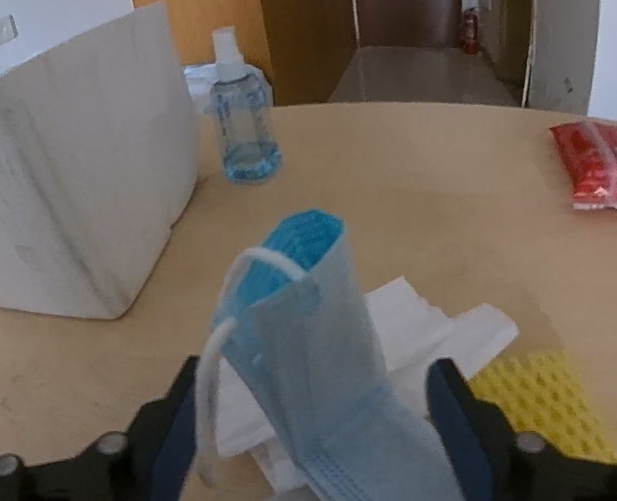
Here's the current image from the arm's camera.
**What's the spatial distance between point [146, 445] and point [554, 105], in m?**
2.008

**Checking: how far is point [91, 370] from point [220, 331], in m?**
0.167

**Estimate the distance between the camera and point [597, 128]. [m]**
0.260

**So which is further, point [146, 445] or point [554, 105]?**
point [554, 105]

**the depth at point [91, 370], in m?**
0.198

